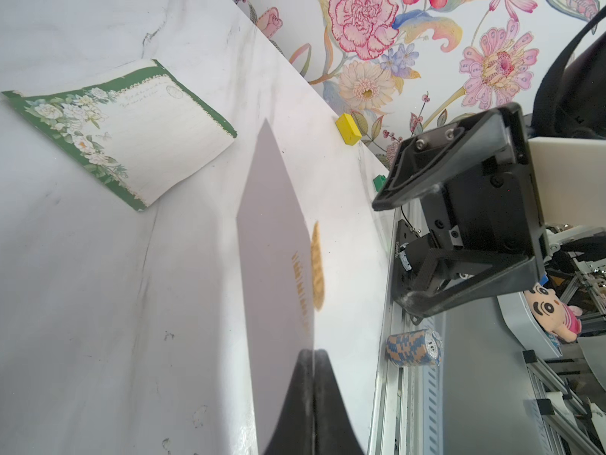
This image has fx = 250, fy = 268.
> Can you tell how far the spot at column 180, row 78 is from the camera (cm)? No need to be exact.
Estimated at 35 centimetres.
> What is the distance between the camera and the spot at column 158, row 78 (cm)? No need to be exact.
Around 32 centimetres.
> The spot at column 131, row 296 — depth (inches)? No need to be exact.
Roughly 8 inches.
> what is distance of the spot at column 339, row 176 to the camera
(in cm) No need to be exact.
49 centimetres from the camera.
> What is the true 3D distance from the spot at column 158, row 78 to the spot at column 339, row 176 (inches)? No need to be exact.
About 12 inches apart.
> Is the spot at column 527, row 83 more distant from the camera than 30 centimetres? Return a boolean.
true
